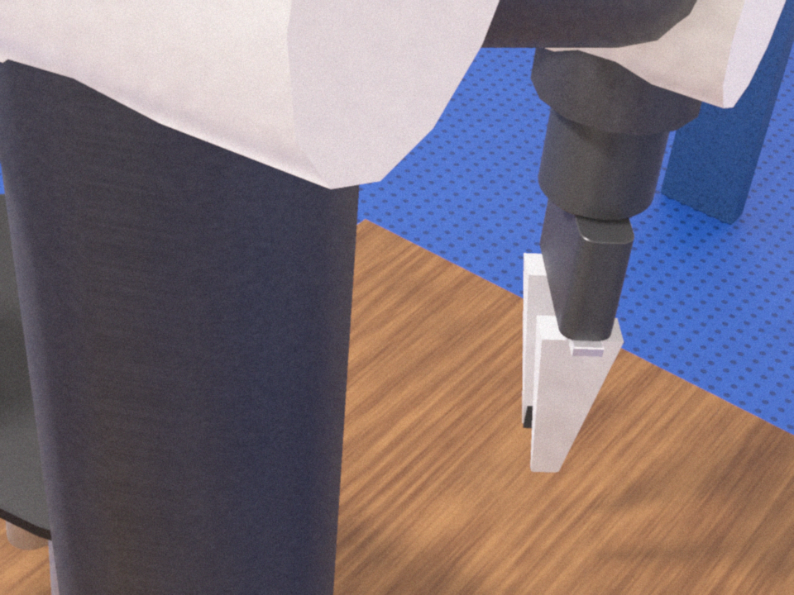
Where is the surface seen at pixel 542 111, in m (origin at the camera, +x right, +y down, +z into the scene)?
(0.281, -0.360, 2.924)

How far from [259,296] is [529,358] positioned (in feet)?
1.743

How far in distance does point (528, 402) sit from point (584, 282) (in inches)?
5.93

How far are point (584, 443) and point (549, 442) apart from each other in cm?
17.3

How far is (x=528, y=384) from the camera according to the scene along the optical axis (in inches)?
34.10

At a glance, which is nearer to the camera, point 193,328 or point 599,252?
point 193,328

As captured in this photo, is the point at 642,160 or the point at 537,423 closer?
the point at 642,160

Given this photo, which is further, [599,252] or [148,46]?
[599,252]

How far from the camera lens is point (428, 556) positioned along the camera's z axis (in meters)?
0.913

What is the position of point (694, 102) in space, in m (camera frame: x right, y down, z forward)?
(0.138, -0.090, 0.699)

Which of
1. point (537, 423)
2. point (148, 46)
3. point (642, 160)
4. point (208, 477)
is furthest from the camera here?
point (537, 423)

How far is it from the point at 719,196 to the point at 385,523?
185.4 centimetres

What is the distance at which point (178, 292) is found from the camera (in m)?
0.327

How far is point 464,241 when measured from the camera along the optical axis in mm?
2562

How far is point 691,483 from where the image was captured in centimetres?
98.6

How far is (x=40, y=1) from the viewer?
0.270 meters

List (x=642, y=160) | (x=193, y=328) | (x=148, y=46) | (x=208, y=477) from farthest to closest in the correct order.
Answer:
(x=642, y=160), (x=208, y=477), (x=193, y=328), (x=148, y=46)

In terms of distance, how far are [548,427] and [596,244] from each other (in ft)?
0.462

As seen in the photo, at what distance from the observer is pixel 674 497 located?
3.196ft

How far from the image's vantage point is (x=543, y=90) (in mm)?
705

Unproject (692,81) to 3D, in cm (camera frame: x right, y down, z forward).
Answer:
(12.8, -9.4, 65.2)

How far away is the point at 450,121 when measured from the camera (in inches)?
112.63

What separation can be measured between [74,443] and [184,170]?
0.326 ft
